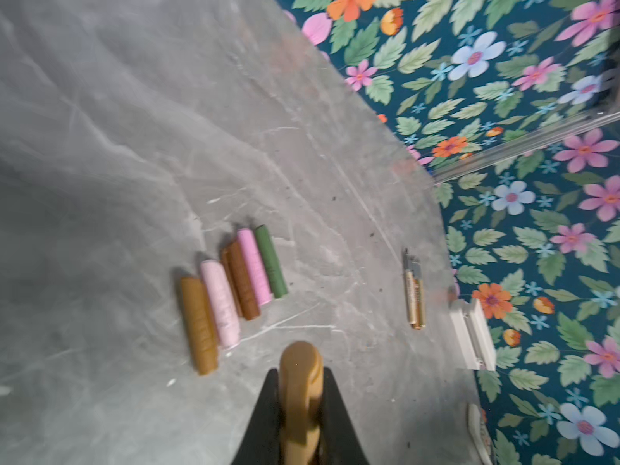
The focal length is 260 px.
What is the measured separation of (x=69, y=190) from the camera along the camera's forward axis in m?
0.137

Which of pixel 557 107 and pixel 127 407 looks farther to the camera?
pixel 557 107

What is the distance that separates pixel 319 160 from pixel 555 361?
0.724 m

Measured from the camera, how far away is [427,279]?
552 mm

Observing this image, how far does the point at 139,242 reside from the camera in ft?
0.512

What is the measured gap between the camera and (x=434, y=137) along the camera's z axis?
27.37 inches

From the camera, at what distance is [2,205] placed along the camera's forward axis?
0.117 metres

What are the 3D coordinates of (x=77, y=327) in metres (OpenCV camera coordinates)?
(-0.117, 0.045, 0.126)

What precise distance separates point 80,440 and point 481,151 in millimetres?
936

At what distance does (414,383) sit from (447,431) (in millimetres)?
142

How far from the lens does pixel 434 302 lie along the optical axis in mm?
549

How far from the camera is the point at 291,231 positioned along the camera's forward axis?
263 millimetres

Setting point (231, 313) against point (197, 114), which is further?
point (197, 114)

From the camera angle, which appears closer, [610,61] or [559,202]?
[610,61]

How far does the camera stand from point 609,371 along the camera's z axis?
56.3cm

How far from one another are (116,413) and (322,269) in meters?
0.202

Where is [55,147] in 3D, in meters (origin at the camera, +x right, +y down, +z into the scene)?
(-0.138, -0.043, 0.137)
